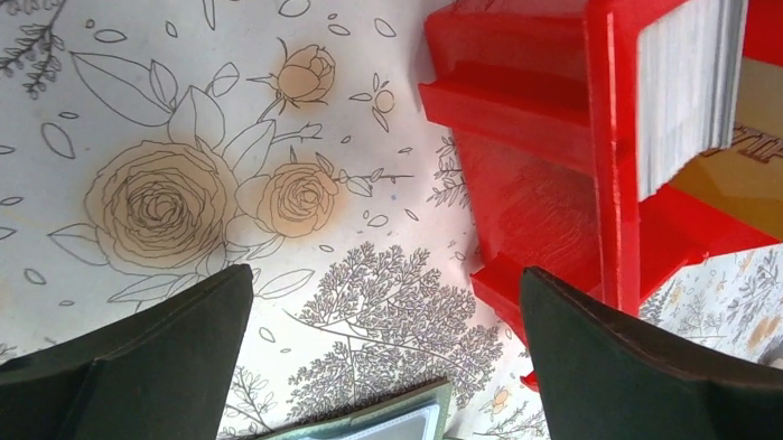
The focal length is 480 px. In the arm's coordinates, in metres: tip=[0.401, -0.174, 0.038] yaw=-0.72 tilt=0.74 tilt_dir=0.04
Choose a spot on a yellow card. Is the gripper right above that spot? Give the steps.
Yellow card: at (762, 180)
Going straight down, the gripper lands at: (339, 238)
Offset right in the picture ≈ 0.124 m
Offset up in the picture ≈ 0.022 m
Picture right, in the arm's axes = (cos(yaw), sin(yaw)) = (cos(-0.72), sin(-0.72)) = (0.752, -0.659)
Picture up, in the arm's axes = (-sin(yaw), cos(yaw)) = (0.659, 0.752)
Move = offset right × picture right + offset up × picture up = 0.124 × (0.752, -0.659) + 0.022 × (0.659, 0.752) = (0.108, -0.065) m
Goal = tip + move = (0.401, -0.174) + (0.108, -0.065) = (0.509, -0.239) m
Distance to move = √(0.108² + (-0.065)²) = 0.126 m
Lined up (within 0.02 m)? 0.126 ≥ 0.02, so no
